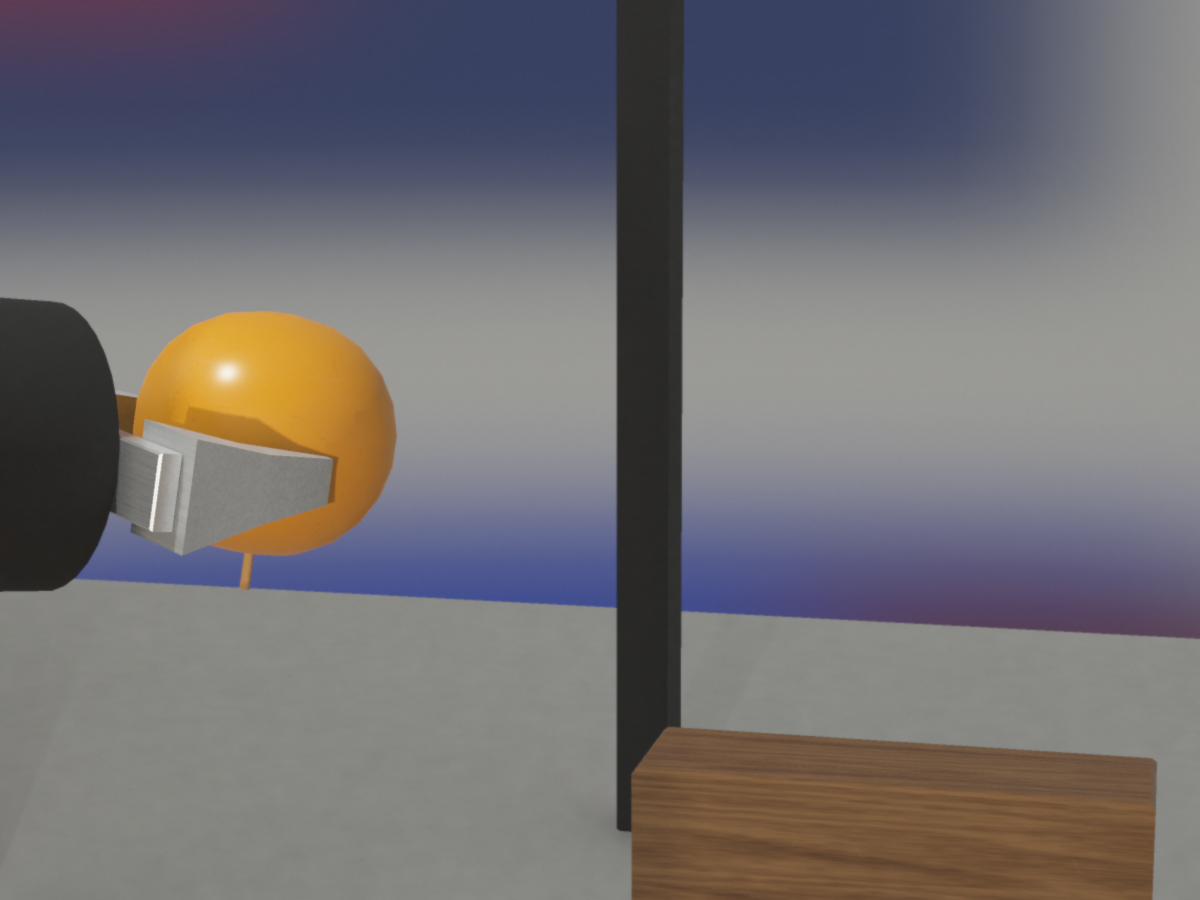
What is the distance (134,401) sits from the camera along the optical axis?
0.613 metres

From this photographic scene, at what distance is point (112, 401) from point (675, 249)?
9.265 ft

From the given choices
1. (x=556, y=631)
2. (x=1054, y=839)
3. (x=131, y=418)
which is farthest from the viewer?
(x=556, y=631)

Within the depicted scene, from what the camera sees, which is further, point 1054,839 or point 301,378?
point 1054,839

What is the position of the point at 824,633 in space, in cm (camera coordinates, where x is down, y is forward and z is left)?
(35.5, 462.0, -43.5)

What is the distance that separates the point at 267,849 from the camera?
338.1 cm

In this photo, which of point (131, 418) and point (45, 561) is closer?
point (45, 561)

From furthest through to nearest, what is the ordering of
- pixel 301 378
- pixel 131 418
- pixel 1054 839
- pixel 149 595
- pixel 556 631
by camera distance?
pixel 149 595 > pixel 556 631 > pixel 1054 839 > pixel 131 418 > pixel 301 378

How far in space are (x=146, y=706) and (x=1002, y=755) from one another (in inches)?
99.07

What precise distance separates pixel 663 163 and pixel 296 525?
8.973 feet

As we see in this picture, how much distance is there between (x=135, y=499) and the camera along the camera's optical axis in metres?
0.532

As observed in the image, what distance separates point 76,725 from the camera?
13.126ft

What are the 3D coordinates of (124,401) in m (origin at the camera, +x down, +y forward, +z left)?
(-0.012, 0.612, 0.122)

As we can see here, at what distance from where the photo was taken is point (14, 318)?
1.761ft

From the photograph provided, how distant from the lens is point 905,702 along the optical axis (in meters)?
4.133

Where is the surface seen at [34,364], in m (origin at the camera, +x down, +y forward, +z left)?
(-0.019, 0.529, 0.125)

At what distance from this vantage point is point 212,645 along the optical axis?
178.52 inches

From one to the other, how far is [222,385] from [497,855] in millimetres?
2844

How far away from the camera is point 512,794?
362.8 centimetres

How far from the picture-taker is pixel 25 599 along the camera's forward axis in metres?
4.915

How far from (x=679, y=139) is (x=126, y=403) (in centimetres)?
277.0

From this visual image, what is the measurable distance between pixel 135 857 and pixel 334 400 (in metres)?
2.892

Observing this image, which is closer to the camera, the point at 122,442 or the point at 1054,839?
the point at 122,442
